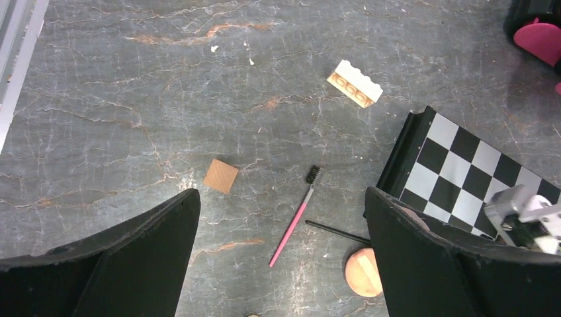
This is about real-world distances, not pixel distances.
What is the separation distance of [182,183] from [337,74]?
229mm

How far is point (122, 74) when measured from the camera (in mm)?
325

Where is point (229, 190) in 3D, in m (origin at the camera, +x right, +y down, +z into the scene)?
(-0.065, 0.037, 0.338)

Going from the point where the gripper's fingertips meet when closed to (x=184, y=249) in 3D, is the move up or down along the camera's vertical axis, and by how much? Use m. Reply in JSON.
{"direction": "down", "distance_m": 0.021}

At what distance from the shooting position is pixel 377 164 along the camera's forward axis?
377 mm

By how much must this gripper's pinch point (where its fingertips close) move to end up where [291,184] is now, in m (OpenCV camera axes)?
(0.010, 0.013, 0.204)

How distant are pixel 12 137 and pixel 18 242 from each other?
11.0cm

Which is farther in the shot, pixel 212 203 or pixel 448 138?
pixel 448 138

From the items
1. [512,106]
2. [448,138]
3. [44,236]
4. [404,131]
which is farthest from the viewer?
[512,106]

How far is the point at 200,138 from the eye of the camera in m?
0.34

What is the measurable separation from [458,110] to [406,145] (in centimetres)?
11.9

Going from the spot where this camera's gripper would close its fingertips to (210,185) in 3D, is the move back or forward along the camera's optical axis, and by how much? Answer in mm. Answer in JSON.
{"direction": "forward", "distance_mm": 156}

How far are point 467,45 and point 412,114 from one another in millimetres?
147

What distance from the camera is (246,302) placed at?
332mm

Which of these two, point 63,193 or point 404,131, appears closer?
point 63,193

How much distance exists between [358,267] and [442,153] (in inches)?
6.93

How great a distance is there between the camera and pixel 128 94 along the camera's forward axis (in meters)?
0.32

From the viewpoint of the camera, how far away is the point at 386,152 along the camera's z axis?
0.38m

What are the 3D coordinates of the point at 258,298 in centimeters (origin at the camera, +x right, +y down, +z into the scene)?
(-3.1, 16.4, 33.5)

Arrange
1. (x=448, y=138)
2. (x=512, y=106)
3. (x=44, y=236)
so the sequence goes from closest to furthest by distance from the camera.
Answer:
(x=44, y=236) < (x=448, y=138) < (x=512, y=106)

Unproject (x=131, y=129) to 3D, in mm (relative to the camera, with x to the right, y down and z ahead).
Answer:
(-173, -34, 322)

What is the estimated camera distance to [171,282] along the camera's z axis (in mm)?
111

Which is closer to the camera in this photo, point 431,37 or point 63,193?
point 63,193

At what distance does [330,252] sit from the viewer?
356 millimetres

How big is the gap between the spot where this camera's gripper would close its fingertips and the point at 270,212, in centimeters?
20.2

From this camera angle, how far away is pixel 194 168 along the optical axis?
1.090 feet

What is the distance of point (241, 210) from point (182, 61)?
0.624ft
